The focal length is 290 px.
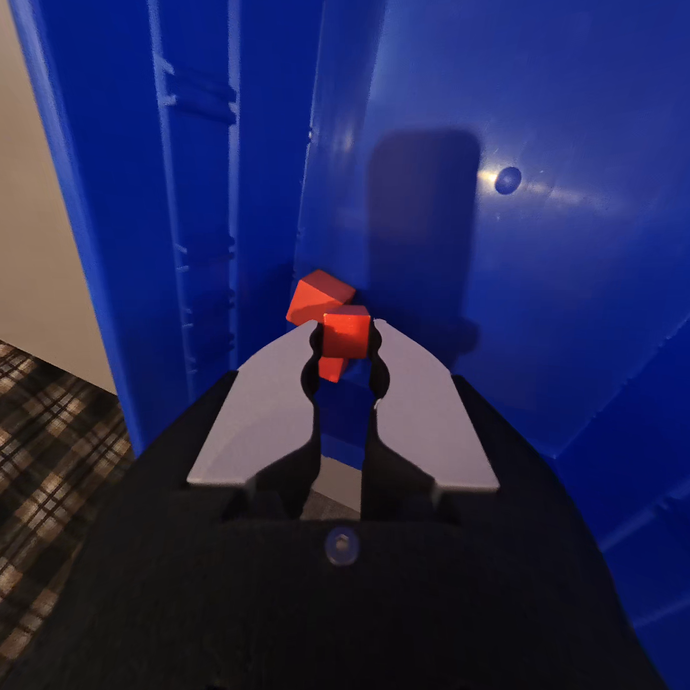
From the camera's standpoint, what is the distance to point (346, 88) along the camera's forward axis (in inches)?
4.89

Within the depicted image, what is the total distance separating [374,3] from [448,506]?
17.2 cm

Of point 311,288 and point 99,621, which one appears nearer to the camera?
point 99,621

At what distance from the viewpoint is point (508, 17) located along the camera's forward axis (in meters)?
0.102

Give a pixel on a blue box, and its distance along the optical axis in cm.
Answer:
(522, 261), 13.3 cm

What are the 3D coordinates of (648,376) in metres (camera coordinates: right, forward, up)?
(0.140, 0.133, -0.015)

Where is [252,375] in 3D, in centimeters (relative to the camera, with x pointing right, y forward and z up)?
(-2.9, 9.2, -1.0)

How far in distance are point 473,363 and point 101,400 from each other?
44.4cm

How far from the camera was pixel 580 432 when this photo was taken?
162mm

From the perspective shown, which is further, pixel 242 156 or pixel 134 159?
pixel 242 156

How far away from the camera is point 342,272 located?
6.38 inches

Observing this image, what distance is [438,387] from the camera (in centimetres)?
8.9

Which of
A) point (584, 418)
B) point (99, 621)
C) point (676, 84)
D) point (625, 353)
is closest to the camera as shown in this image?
point (99, 621)

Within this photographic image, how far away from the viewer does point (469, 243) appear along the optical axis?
0.137m

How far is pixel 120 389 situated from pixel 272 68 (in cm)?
12.6

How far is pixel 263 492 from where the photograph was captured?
6.0cm

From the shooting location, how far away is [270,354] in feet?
0.335

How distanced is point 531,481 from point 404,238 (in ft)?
0.382

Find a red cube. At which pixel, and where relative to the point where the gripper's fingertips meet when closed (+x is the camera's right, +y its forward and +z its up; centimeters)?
[345, 332], offset (0.0, -1.9, -0.4)
